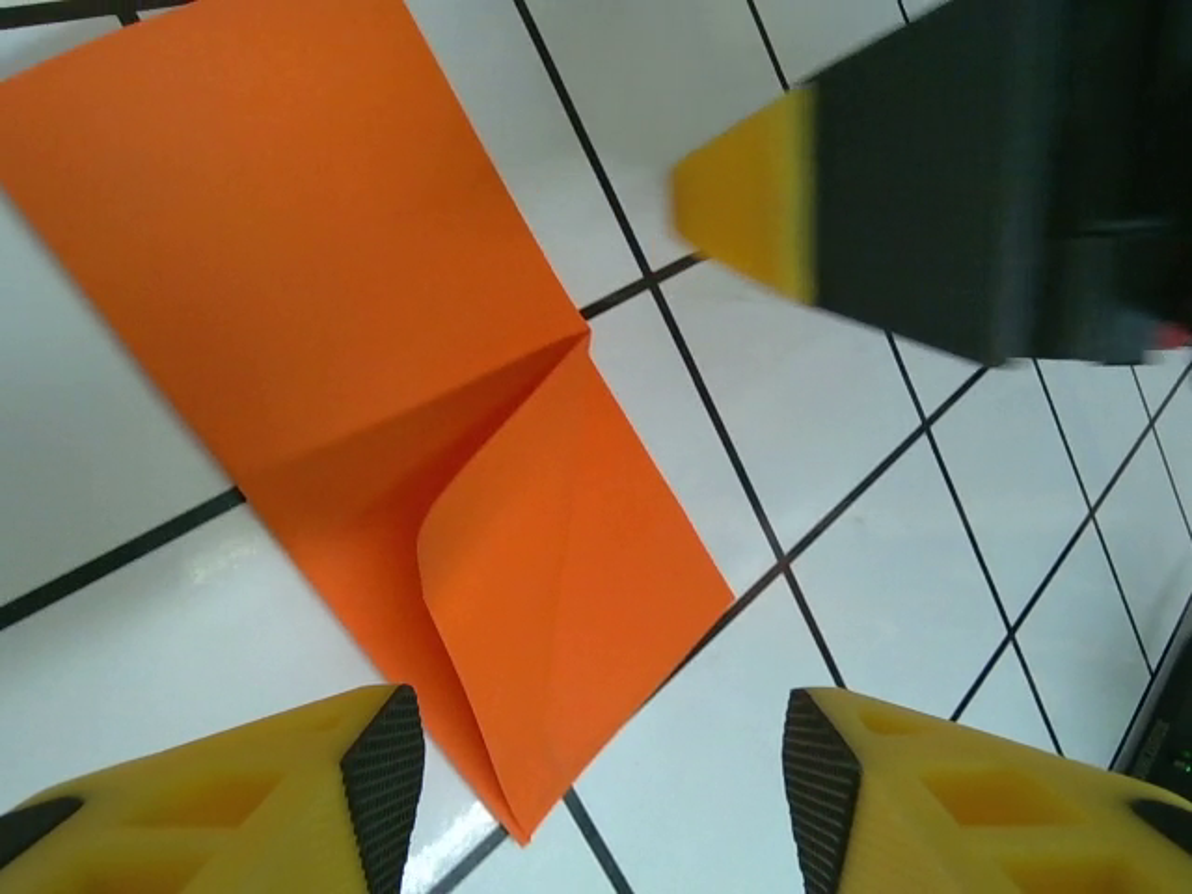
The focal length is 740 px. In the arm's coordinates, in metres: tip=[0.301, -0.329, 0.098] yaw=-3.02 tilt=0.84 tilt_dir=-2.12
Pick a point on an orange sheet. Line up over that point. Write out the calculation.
Orange sheet: at (263, 181)
Where the gripper would land: (378, 657)
Error right in the picture ≈ -0.032 m
Error up in the picture ≈ 0.105 m
Picture right, in the arm's axes = (cos(yaw), sin(yaw)) = (cos(-3.02), sin(-3.02)) = (-0.993, -0.121)
Picture up, in the arm's axes = (-sin(yaw), cos(yaw)) = (0.121, -0.993)
Move = error right * picture right + error up * picture up = -0.032 * (-0.993, -0.121) + 0.105 * (0.121, -0.993) = (0.044, -0.100) m
Goal = tip + move = (0.301, -0.329) + (0.044, -0.100) = (0.345, -0.429) m
Length of the move = sqrt(0.044^2 + (-0.100)^2) = 0.109 m
Already lined up (within 0.02 m)? 0.109 >= 0.02, so no
